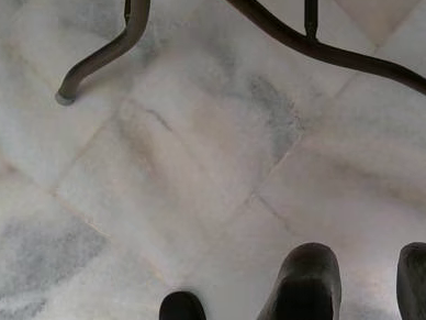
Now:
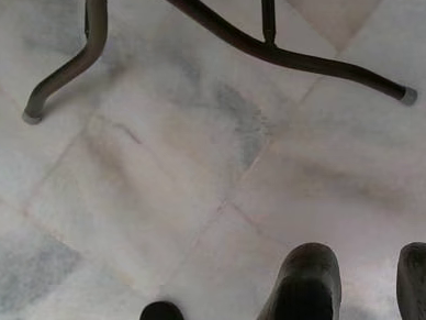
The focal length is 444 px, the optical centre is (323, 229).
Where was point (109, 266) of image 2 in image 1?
[134, 252]
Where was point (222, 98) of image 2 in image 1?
[255, 89]
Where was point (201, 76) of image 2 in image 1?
[235, 65]
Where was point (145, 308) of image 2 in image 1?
[166, 297]
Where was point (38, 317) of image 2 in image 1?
[62, 298]
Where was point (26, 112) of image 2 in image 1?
[60, 93]
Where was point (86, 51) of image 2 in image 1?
[125, 35]
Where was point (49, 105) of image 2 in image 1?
[83, 86]
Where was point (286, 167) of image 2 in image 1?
[316, 163]
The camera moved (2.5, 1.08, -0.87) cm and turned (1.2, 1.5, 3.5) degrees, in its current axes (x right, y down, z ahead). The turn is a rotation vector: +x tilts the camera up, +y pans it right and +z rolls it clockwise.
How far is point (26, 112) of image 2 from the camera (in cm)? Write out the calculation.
Match in image 1: (60, 93)
Lens distortion: small
Without the rotation = (60, 93) rotated by (-1.2, -1.5, -3.5) degrees = (38, 118)
Parallax in x = 38 - 26 = 12 px
Pixels from centre = 38 - 323 = -285 px
Depth = (focal length * move right - pixels from centre * move ahead) / parallax = (444 * 2.5 - (-285) * (-0.87)) / 12 = (1110 - 247.95) / 12 = 862.05 / 12 = 71.8 cm
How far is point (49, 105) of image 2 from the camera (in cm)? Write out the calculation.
Match in image 1: (83, 86)
Lens distortion: small
Without the rotation = (83, 86) rotated by (-1.2, -1.5, -3.5) degrees = (61, 110)
Parallax in x = 61 - 49 = 12 px
Pixels from centre = 61 - 323 = -262 px
Depth = (focal length * move right - pixels from centre * move ahead) / parallax = (444 * 2.5 - (-262) * (-0.87)) / 12 = (1110 - 227.94) / 12 = 882.06 / 12 = 73.5 cm
